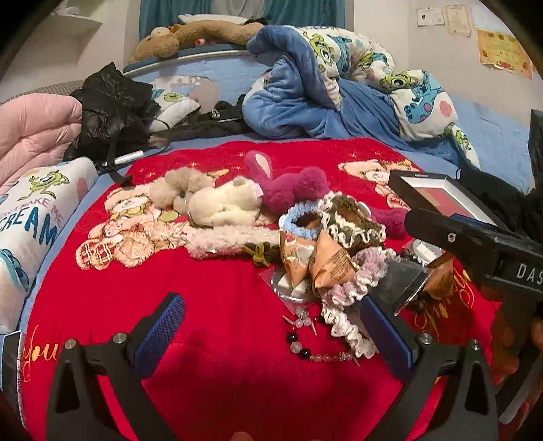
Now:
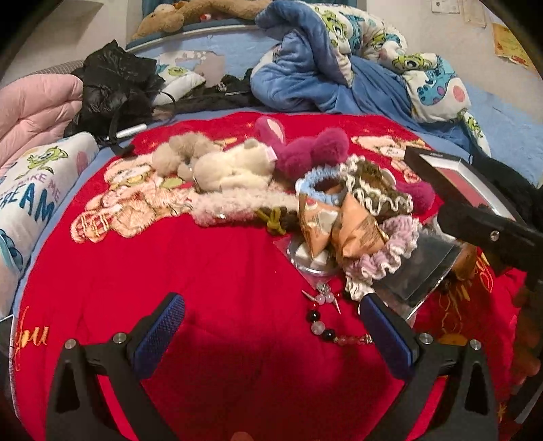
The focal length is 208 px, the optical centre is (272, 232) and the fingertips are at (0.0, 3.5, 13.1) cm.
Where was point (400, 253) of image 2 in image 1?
[367, 283]
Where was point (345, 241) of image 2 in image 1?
[317, 274]
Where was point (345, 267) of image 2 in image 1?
[321, 295]
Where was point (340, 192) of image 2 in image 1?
[319, 226]
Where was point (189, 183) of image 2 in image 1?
[184, 216]
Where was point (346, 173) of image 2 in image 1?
[322, 211]
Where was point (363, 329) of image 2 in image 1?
[337, 348]
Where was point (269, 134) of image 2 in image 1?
[257, 170]
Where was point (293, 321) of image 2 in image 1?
[275, 342]
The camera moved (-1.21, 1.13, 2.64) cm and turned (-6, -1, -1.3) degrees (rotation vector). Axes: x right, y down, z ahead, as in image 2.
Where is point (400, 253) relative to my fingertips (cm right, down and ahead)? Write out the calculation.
Match in image 1: (367, 283)
Lens distortion: too large to triangulate
Depth by eye ≈ 12.2 cm
Right of the camera ≈ 8.8 cm
Down from the camera ≈ 1.5 cm
Offset = (right, down, depth) − fingertips = (8.8, 1.5, 12.2) − (0.0, 3.5, 13.1) = (8.8, -2.0, -0.9) cm
Would the fingertips close on that exact spot? no
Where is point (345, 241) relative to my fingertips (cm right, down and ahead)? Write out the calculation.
Match in image 1: (317, 274)
Lens distortion: small
Without the rotation = (317, 274) rotated by (6, 1, 1.3) degrees = (319, 253)
Shift in x = 319 − 345 = -26 px
Pixels from centre = 319 − 272 = 47 px
Depth = (focal length × move right − pixels from centre × move ahead) / shift = (208 × (-1.21) − 47 × 2.64) / (-26) = (-251.68 − 124.08) / (-26) = -375.76 / (-26) = 14.5 cm
Right of the camera ≈ 5.3 cm
Down from the camera ≈ 0.7 cm
Offset = (right, down, depth) − fingertips = (5.3, 0.7, 14.5) − (0.0, 3.5, 13.1) = (5.3, -2.8, 1.4) cm
Would the fingertips close on that exact spot? no
